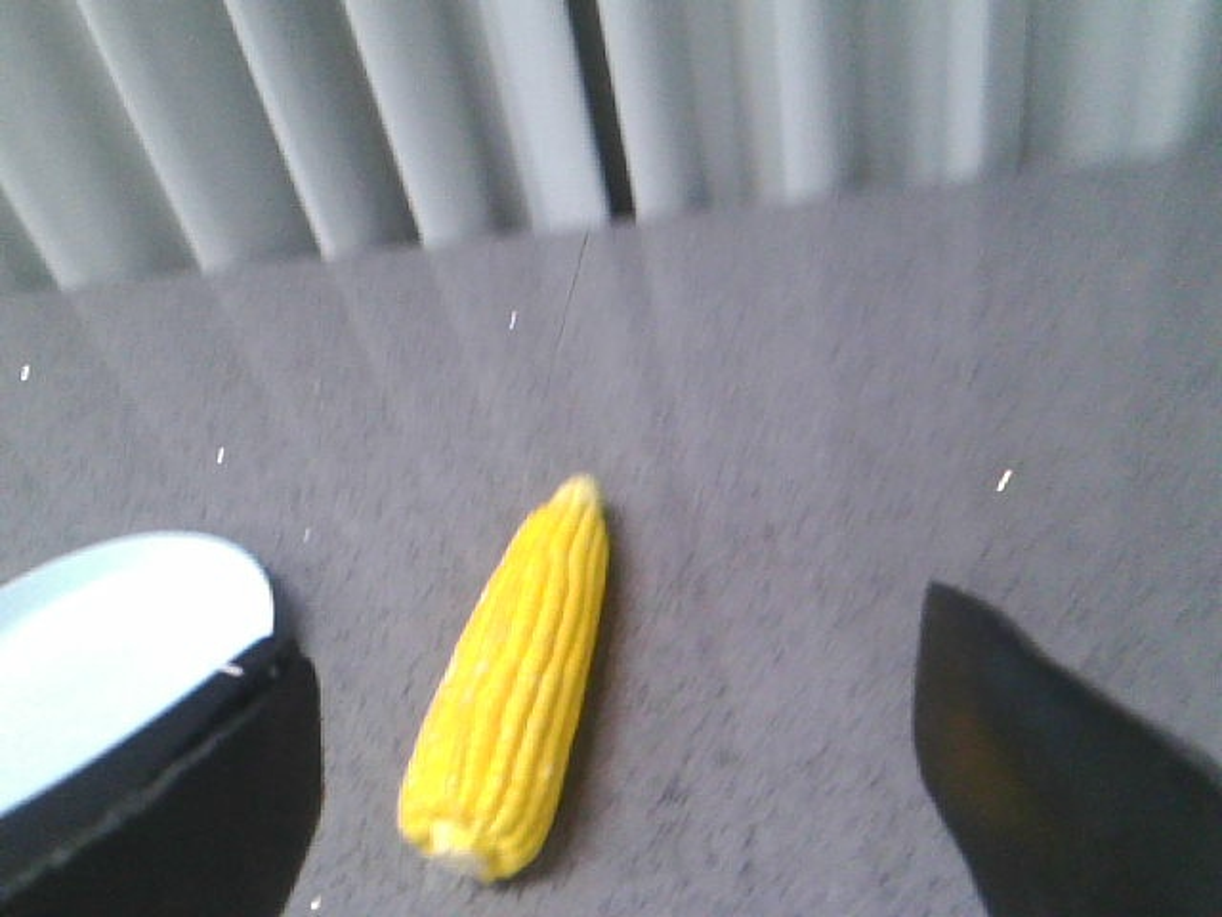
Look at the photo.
Side to side, the width of the corn at (489,755) is about 48 millimetres.
From where the picture was taken, the corn at (489,755) is about 303 millimetres away.
